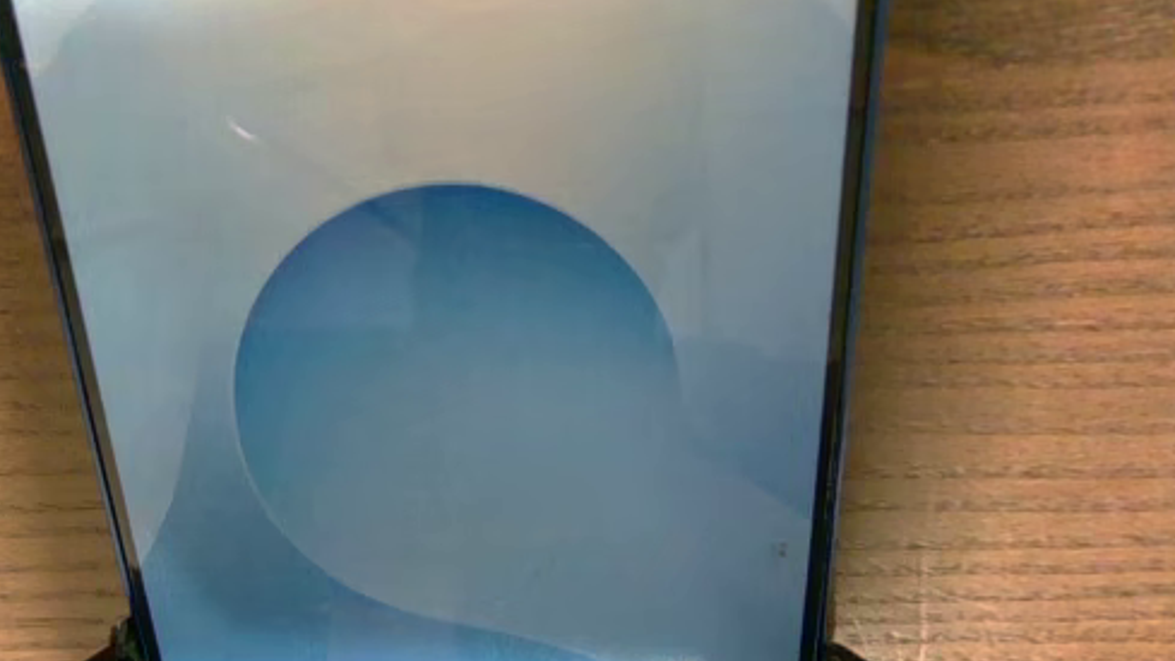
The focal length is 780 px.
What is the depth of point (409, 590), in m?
0.09
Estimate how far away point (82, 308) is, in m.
0.08
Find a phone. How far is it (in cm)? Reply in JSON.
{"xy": [450, 212], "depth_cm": 7.7}
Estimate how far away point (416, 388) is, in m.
0.08
